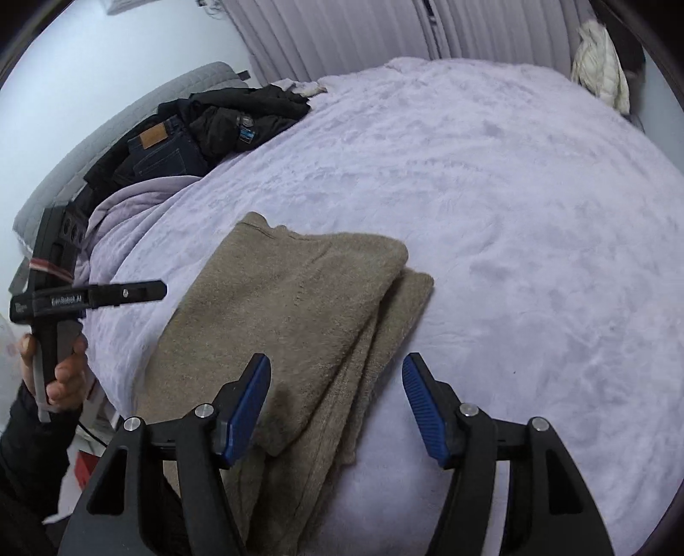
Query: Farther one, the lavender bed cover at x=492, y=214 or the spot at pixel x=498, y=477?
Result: lavender bed cover at x=492, y=214
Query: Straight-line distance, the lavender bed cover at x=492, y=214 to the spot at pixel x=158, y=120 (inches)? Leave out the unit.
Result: 37.4
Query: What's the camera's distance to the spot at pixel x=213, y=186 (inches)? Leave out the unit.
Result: 23.2
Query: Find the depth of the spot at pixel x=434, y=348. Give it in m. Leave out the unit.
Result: 0.173
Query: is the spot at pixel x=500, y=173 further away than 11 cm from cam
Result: Yes
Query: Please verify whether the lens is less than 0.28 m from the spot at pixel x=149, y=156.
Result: No
